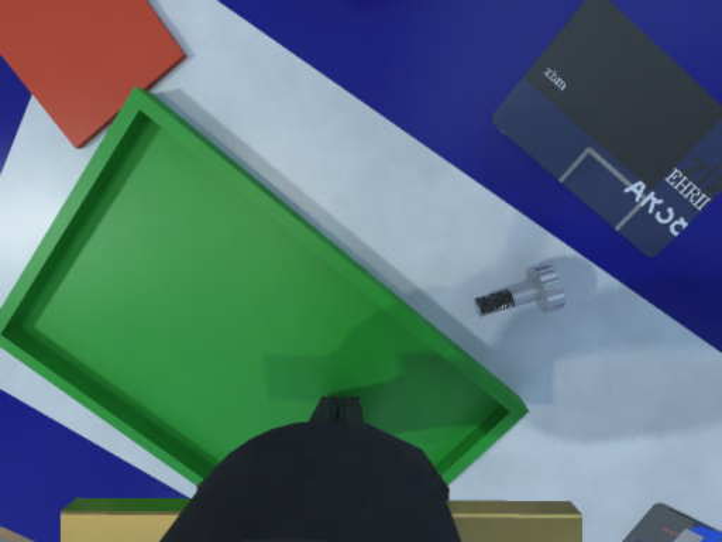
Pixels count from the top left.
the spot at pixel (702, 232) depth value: 0.15 m
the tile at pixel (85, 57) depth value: 0.14 m
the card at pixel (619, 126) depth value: 0.14 m
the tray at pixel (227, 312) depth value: 0.16 m
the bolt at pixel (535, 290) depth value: 0.14 m
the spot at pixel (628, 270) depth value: 0.15 m
